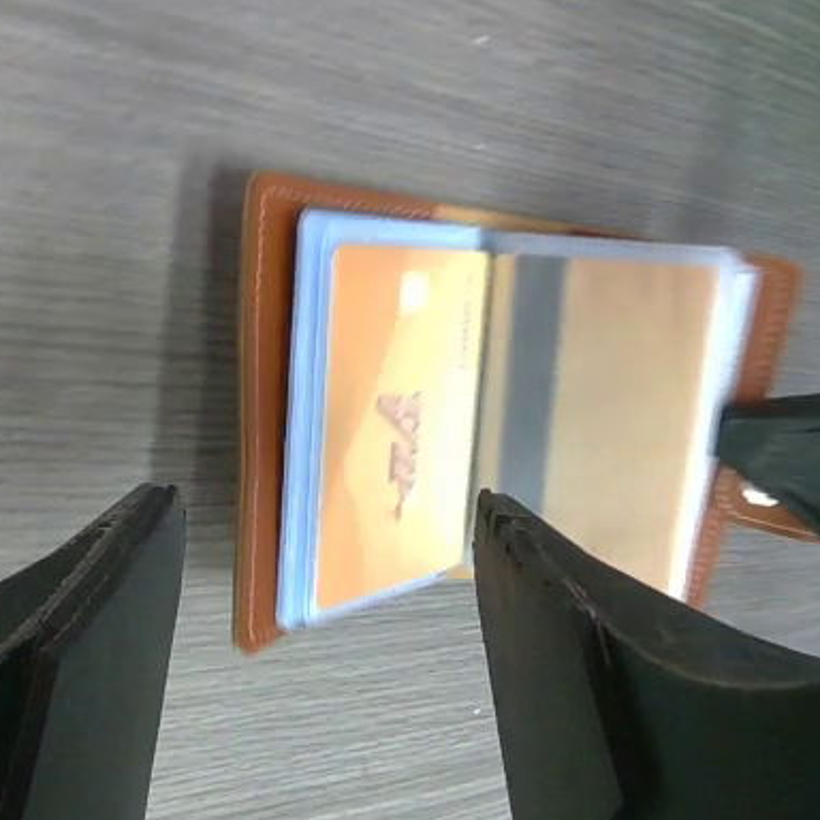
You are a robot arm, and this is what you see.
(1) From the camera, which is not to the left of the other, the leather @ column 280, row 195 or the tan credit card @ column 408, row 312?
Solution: the tan credit card
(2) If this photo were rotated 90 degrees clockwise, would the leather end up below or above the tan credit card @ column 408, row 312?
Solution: above
